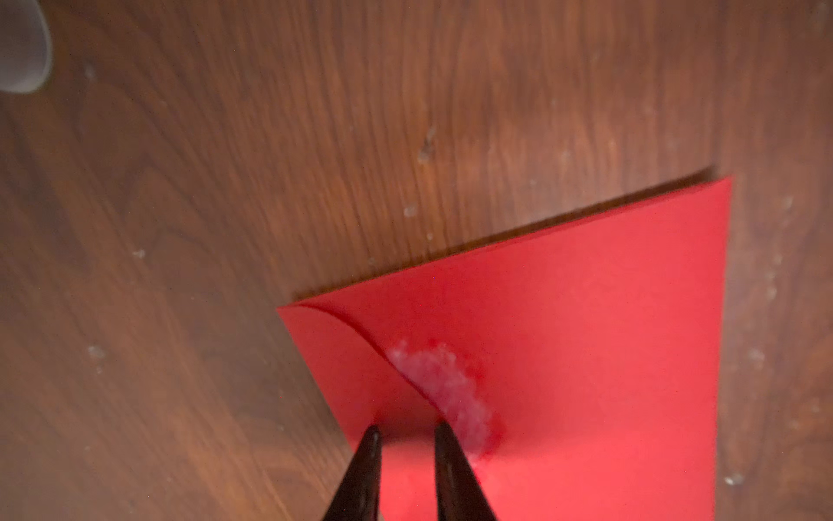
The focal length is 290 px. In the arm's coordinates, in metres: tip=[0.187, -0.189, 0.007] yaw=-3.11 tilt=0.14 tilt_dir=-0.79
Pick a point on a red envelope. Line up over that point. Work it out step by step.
Red envelope: at (551, 337)
Where the gripper would land: (411, 429)
Error right in the picture ≈ 0.035 m
Error up in the picture ≈ 0.039 m
Picture right, in the arm's axes = (cos(yaw), sin(yaw)) = (cos(-3.11), sin(-3.11)) = (-1.000, -0.032)
Picture up, in the arm's axes = (-sin(yaw), cos(yaw)) = (0.032, -1.000)
Move = error right × picture right + error up × picture up = 0.035 × (-1.000, -0.032) + 0.039 × (0.032, -1.000) = (-0.034, -0.040) m
Goal = tip + move = (0.187, -0.189) + (-0.034, -0.040) = (0.153, -0.229) m
Length of the move = √((-0.034)² + (-0.040)²) = 0.052 m
Lined up to begin with (within 0.02 m)? 0.052 ≥ 0.02, so no
